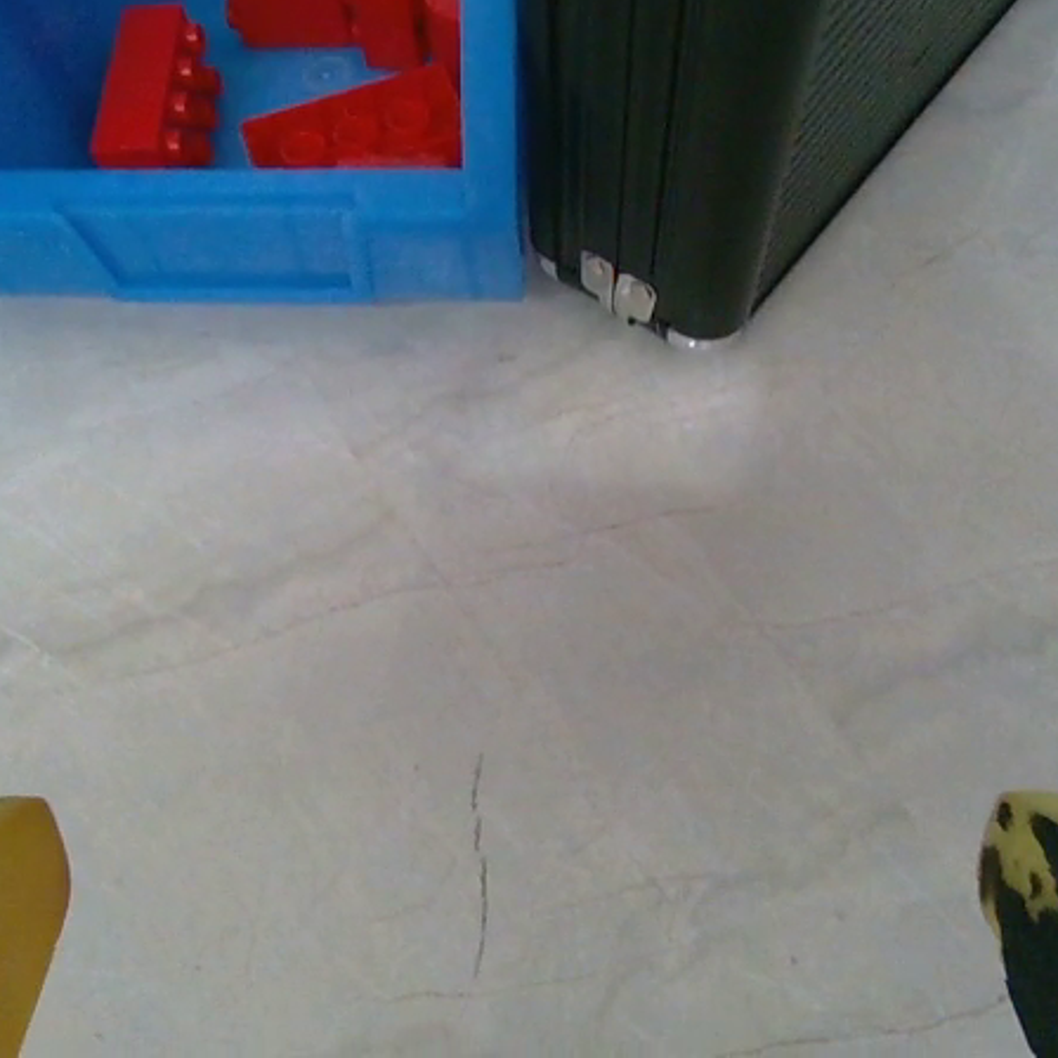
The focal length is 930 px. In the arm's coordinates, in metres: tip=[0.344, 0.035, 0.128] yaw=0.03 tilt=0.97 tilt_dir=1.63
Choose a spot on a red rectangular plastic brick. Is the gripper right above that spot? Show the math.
Red rectangular plastic brick: at (157, 112)
Where the gripper would land: (547, 934)
Gap right in the picture ≈ -0.106 m
Gap up in the picture ≈ 0.212 m
Picture right, in the arm's axes = (cos(yaw), sin(yaw)) = (cos(0.03), sin(0.03)) = (1.000, 0.030)
Picture up, in the arm's axes = (-sin(yaw), cos(yaw)) = (-0.030, 1.000)
Move = gap right × picture right + gap up × picture up = -0.106 × (1.000, 0.030) + 0.212 × (-0.030, 1.000) = (-0.112, 0.209) m
Goal = tip + move = (0.344, 0.035) + (-0.112, 0.209) = (0.232, 0.244) m
Length of the move = √((-0.112)² + 0.209²) = 0.237 m
Lined up (within 0.02 m)? 0.237 ≥ 0.02, so no
